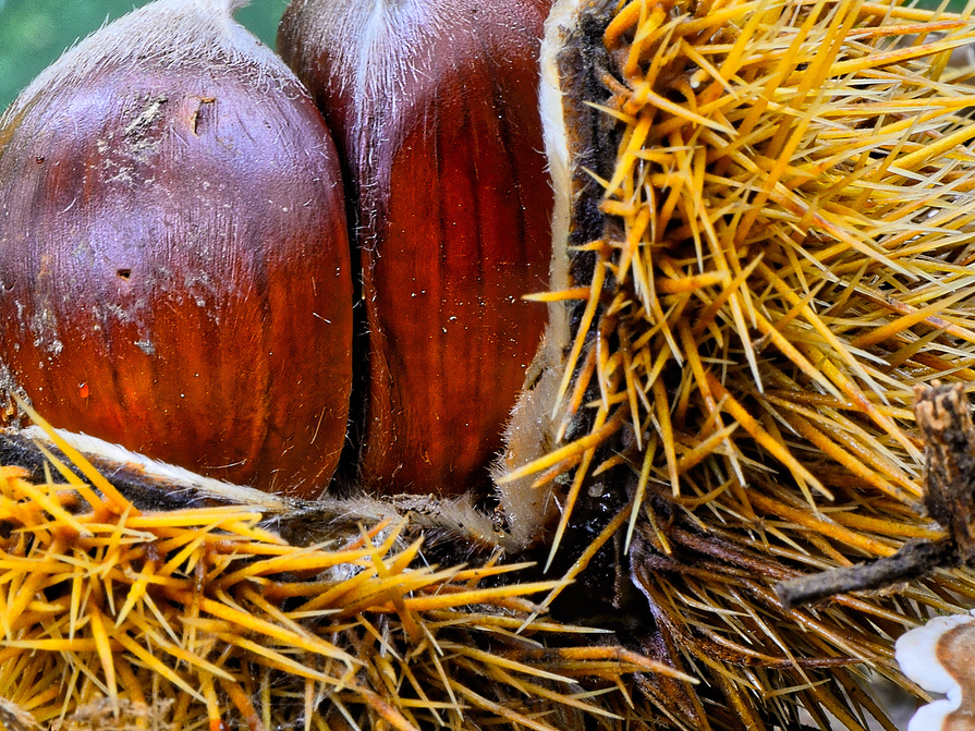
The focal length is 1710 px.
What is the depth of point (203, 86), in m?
0.098
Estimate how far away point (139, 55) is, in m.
0.100
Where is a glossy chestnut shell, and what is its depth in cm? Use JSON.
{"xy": [436, 191], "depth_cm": 9.8}
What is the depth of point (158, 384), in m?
0.094
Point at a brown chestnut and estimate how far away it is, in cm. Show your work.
Position in the image: (158, 248)
Edge pixels: (147, 5), (168, 460)
Size in pixels = sqrt((168 - 147)^2 + (460 - 5)^2) = 455 px
Physical size ≈ 2.5 cm
Depth = focal length * physical size / size in pixels = 1710 * 2.5 / 455 = 9.4 cm
